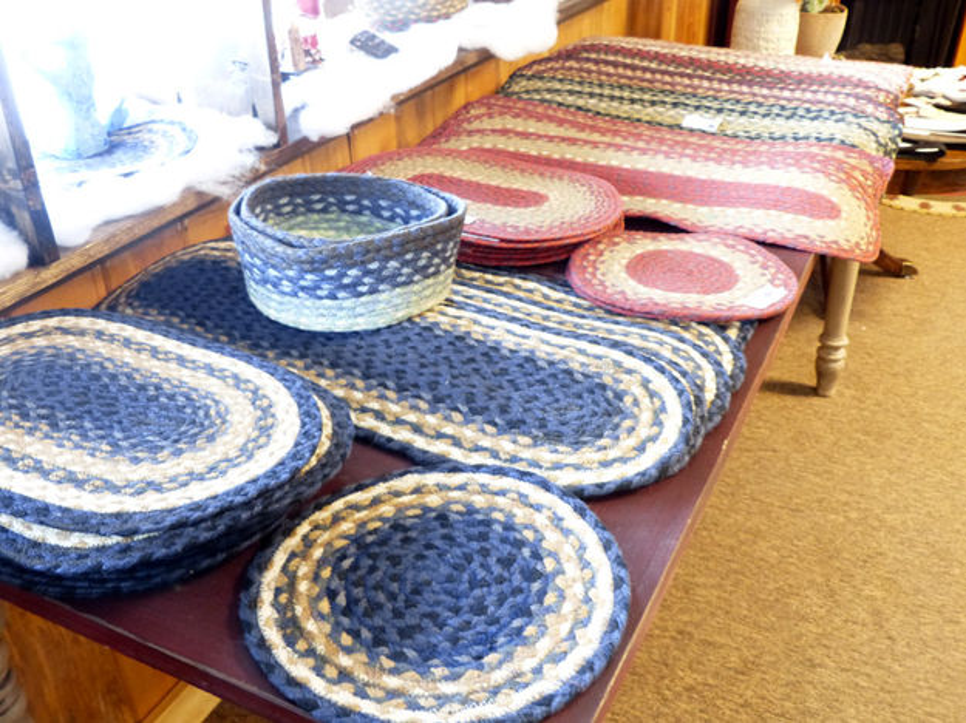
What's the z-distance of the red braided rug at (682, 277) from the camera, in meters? Estimated at 2.245 meters.
